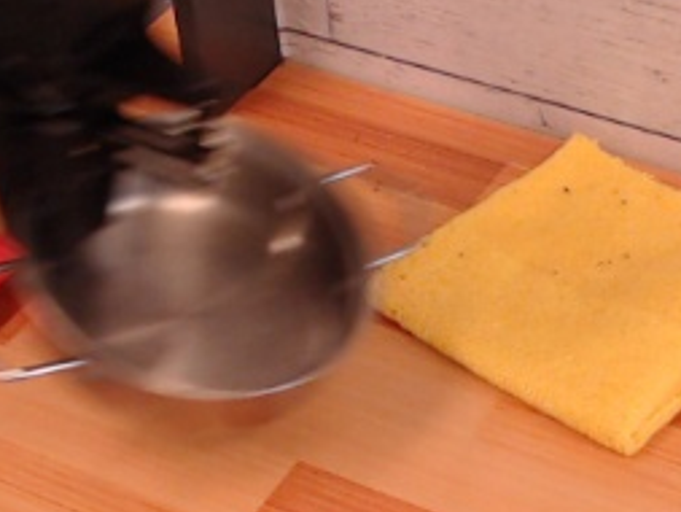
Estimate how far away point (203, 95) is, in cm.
41.0
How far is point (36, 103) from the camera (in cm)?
43.3
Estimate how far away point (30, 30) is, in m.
0.41
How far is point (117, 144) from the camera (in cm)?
43.2
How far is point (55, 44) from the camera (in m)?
0.41
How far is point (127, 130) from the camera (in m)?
0.43
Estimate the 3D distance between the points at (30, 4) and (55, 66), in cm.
1.7
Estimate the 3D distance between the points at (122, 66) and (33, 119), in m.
0.04
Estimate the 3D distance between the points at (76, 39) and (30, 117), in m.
0.04
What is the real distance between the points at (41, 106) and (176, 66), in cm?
4.3
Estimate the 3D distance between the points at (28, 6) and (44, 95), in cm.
3.3
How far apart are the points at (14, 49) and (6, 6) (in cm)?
1.2
